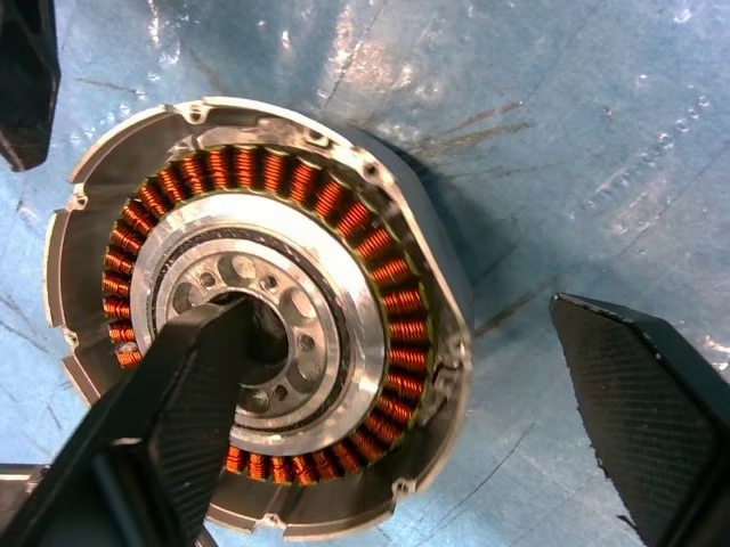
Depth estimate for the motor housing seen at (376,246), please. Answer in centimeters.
About 8.6 cm

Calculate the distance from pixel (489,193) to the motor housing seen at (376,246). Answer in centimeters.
About 3.2 cm

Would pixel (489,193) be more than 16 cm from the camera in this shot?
No

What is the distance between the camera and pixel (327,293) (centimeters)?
About 9.0 cm

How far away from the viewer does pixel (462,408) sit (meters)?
About 0.086 m

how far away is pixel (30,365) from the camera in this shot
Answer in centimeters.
About 16.4 cm

